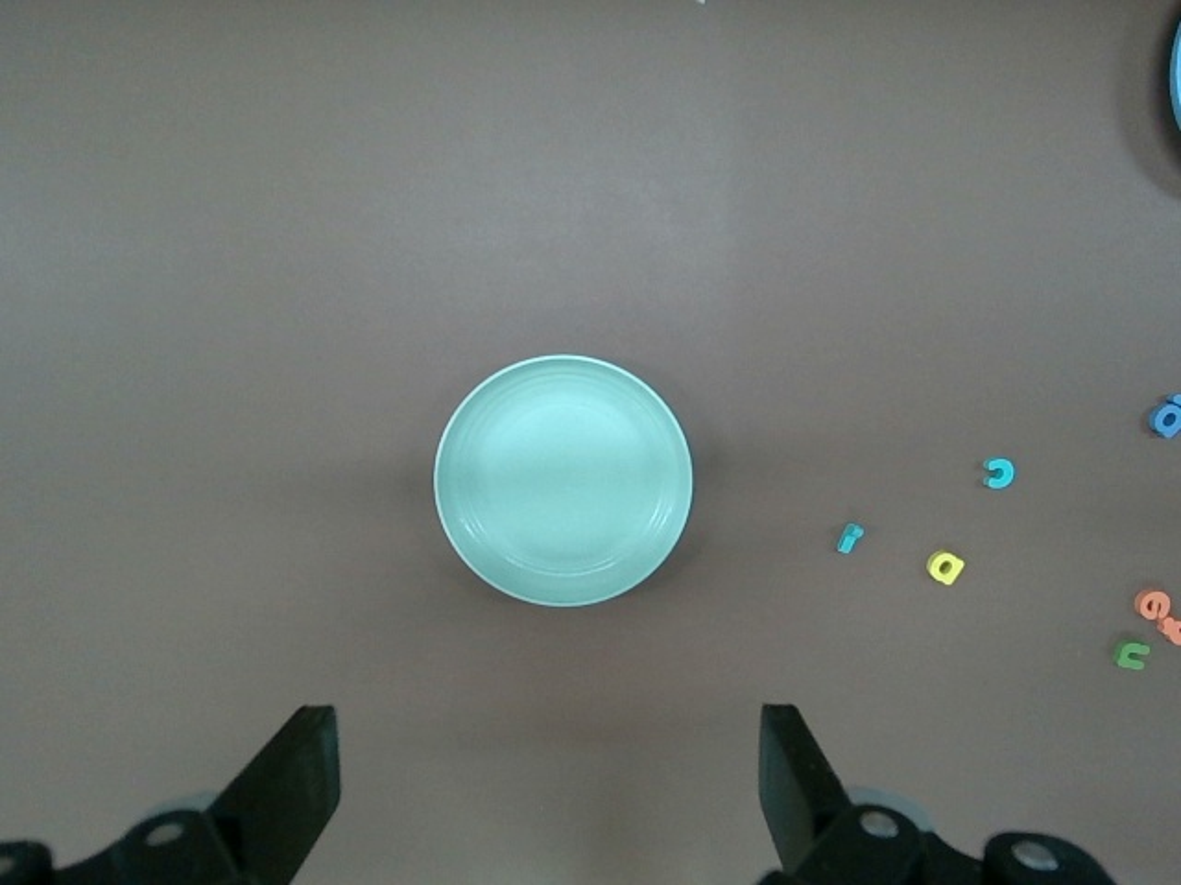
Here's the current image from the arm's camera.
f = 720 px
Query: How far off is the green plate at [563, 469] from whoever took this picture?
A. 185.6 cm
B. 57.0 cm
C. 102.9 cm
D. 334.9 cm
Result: B
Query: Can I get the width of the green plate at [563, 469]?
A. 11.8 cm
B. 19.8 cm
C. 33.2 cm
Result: B
